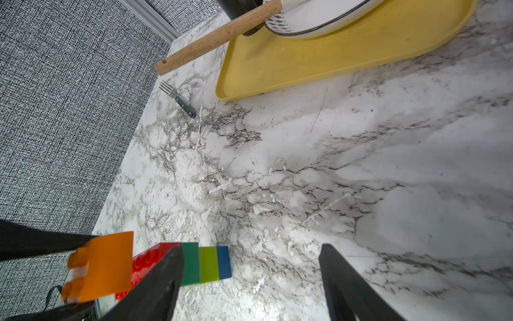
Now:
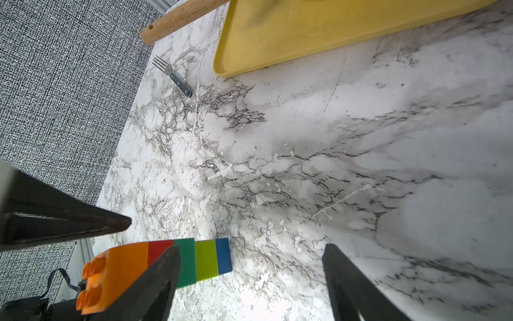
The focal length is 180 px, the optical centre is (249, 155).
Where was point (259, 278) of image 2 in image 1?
[256, 283]
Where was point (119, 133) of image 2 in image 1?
[123, 151]
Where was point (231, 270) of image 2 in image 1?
[230, 276]
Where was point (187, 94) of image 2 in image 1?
[191, 115]
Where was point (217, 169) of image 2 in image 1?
[218, 183]
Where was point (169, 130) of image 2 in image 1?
[173, 148]
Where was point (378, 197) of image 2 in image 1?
[356, 203]
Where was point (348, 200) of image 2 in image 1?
[332, 207]
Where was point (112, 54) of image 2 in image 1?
[121, 78]
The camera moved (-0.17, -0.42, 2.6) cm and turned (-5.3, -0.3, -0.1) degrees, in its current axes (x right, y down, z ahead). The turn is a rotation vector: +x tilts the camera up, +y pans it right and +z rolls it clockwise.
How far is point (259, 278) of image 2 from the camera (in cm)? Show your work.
Match in image 1: (256, 283)
Lens distortion: small, but non-square pixels can throw off triangulation
Estimated depth ≈ 17.3 cm
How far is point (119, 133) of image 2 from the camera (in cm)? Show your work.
Match in image 1: (123, 151)
Lens distortion: small
Corrected for the turn = (123, 151) rotated by (5.3, 0.3, 0.1) degrees = (124, 134)
Disparity in x = 124 − 119 = 5 px, too small to triangulate
Estimated depth ≈ 63.1 cm
